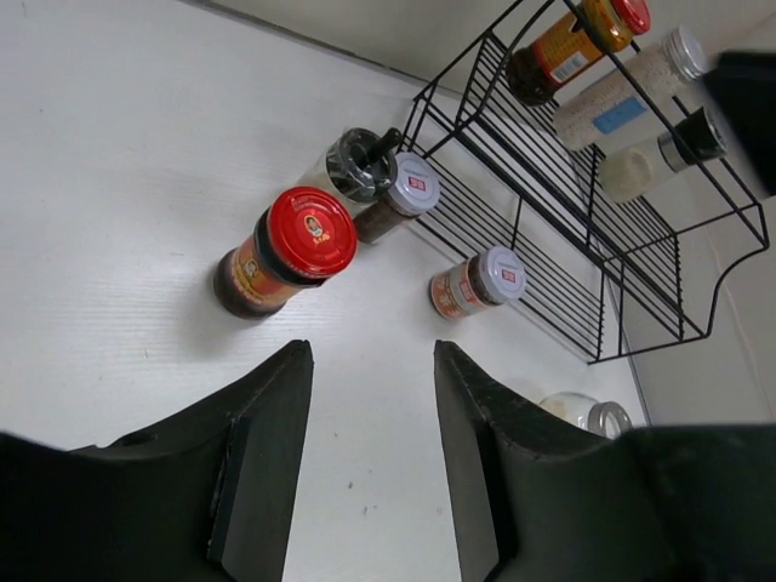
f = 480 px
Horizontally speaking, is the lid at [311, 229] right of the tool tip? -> nope
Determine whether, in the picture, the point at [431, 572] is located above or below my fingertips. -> below
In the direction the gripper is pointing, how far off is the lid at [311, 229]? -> ~15.1 centimetres
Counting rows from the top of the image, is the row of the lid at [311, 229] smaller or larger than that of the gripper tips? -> smaller
